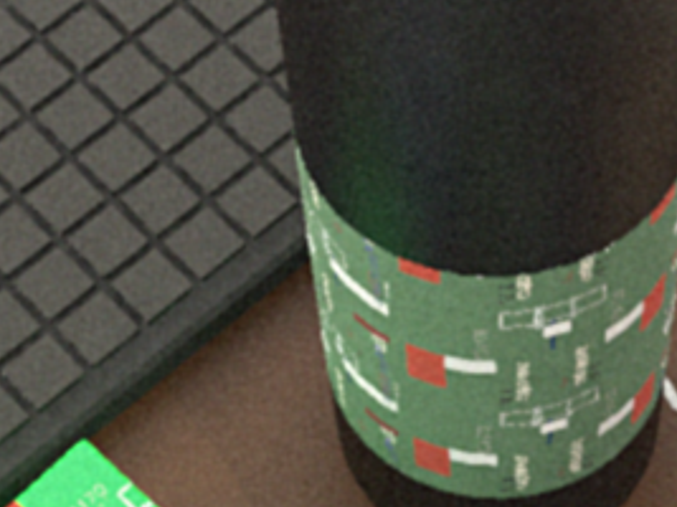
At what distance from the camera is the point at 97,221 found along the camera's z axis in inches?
27.10

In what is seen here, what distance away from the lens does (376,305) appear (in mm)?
546

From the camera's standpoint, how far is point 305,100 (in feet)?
1.629

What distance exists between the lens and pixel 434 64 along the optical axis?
0.449m

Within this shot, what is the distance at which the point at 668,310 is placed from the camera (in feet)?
1.922

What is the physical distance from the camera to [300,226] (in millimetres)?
687
